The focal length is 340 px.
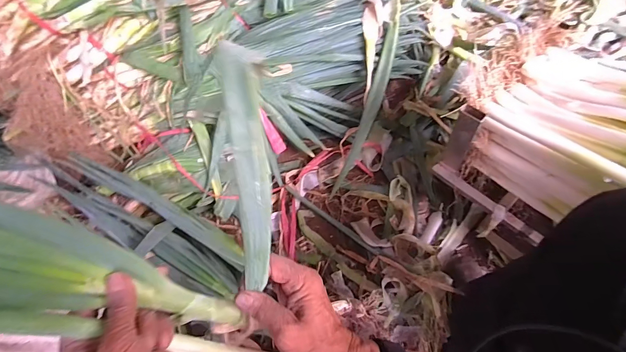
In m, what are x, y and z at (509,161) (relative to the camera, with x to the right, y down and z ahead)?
(0.359, -0.026, 0.618)

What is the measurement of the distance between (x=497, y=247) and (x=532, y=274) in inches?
11.17

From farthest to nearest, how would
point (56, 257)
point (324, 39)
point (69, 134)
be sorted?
point (69, 134) → point (324, 39) → point (56, 257)

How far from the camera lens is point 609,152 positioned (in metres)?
0.499

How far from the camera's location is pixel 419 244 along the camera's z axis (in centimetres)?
80.9

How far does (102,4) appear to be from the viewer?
2.688ft

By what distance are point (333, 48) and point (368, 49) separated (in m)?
0.084

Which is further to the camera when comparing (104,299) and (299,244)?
(299,244)

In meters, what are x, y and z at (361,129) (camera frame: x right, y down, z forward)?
(0.123, -0.119, 0.861)

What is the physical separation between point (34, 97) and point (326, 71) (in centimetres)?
73.2

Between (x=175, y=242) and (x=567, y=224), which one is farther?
(x=175, y=242)

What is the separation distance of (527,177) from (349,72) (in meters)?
0.458

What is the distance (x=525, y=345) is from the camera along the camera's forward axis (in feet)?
1.807

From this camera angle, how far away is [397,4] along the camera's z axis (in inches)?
31.34

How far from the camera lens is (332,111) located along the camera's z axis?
35.29 inches

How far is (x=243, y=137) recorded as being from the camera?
23.4 cm

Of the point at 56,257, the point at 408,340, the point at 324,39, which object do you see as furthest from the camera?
the point at 324,39

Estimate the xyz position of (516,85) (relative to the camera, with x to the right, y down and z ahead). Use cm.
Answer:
(36.5, -16.3, 61.0)

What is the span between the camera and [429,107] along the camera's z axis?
35.34 inches

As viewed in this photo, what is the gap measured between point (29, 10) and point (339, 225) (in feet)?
2.885

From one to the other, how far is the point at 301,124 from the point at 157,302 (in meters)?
0.631

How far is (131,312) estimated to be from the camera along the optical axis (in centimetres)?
28.6

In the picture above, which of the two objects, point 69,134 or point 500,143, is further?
point 69,134
